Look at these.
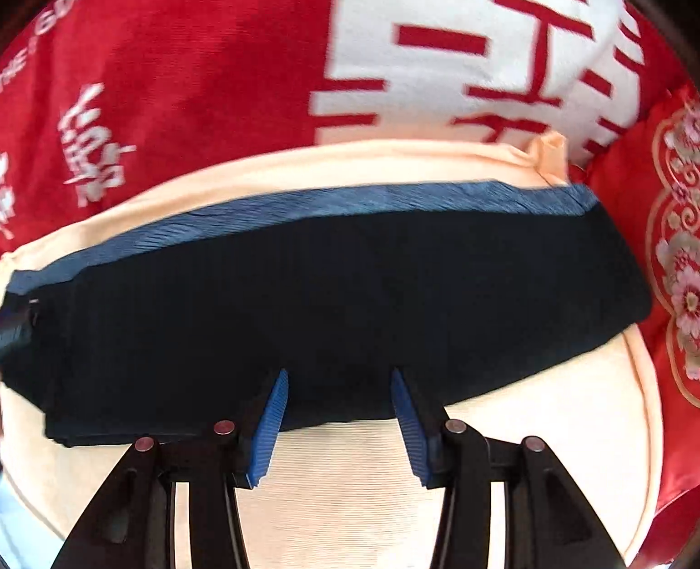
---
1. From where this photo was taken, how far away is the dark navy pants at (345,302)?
Roughly 17.4 cm from the viewpoint.
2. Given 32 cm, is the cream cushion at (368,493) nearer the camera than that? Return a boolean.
true
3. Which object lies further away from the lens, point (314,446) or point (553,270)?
Point (553,270) is further.
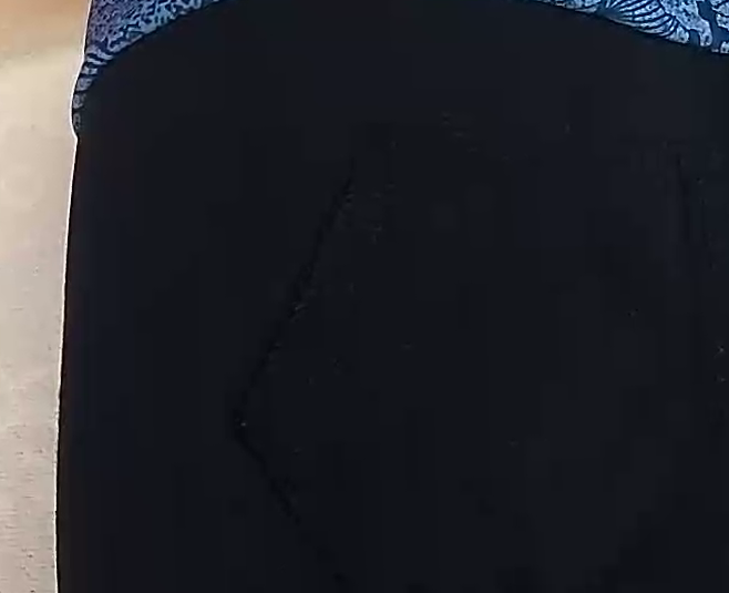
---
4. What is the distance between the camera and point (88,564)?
It's about 9.3 cm away.
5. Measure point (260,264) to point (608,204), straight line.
Straight line: 7.2 cm.
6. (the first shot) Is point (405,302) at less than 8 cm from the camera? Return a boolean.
false
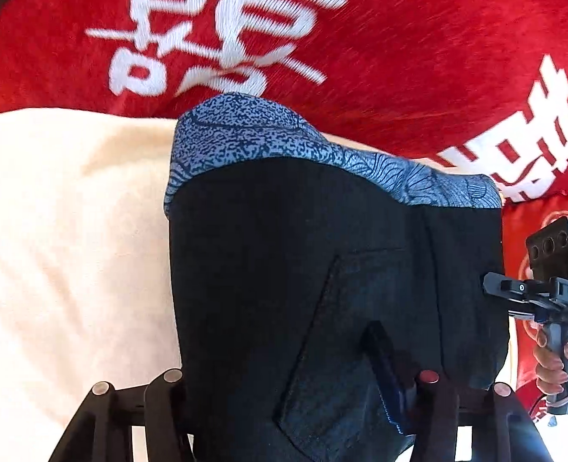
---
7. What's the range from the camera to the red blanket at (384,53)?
I'd say 14.0 cm.
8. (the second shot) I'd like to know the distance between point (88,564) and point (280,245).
I'd say 6.0 cm.
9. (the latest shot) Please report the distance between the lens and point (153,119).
I'd estimate 16.0 cm.
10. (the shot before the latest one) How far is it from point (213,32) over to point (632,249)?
I'd say 9.3 cm.
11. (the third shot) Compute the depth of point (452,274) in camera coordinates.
It's roughly 16.5 cm from the lens.
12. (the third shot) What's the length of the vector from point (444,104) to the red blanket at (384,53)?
Somewhere around 8.5 cm.
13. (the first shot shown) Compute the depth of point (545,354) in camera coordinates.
About 16.3 cm from the camera.
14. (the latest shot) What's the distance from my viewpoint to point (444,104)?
Somewhere near 18.1 cm.
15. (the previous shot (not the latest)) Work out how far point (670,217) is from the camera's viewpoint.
It's about 13.7 cm away.
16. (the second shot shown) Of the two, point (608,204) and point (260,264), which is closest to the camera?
Point (260,264) is in front.
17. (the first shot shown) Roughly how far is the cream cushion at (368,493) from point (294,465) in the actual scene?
Roughly 4.7 cm in a straight line.
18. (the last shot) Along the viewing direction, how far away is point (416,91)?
Close to 17.1 cm.
